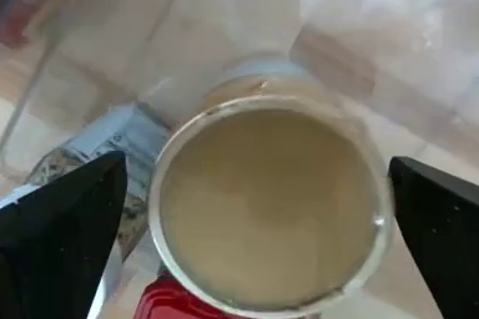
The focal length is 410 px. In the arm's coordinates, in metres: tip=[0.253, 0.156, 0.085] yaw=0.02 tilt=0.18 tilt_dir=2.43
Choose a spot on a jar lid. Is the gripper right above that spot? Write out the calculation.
Jar lid: at (267, 203)
Where the gripper would land: (261, 171)
Gap right in the picture ≈ 0.002 m
Gap up in the picture ≈ -0.004 m
Picture right, in the arm's axes = (cos(yaw), sin(yaw)) = (cos(0.02), sin(0.02)) = (1.000, 0.020)
Picture up, in the arm's axes = (-sin(yaw), cos(yaw)) = (-0.020, 1.000)
Move = gap right × picture right + gap up × picture up = 0.002 × (1.000, 0.020) + (-0.004) × (-0.020, 1.000) = (0.002, -0.004) m
Goal = tip + move = (0.253, 0.156) + (0.002, -0.004) = (0.255, 0.152) m
Distance to move = √(0.002² + (-0.004)²) = 0.004 m
Lined up (within 0.02 m)? 0.004 < 0.02, so yes
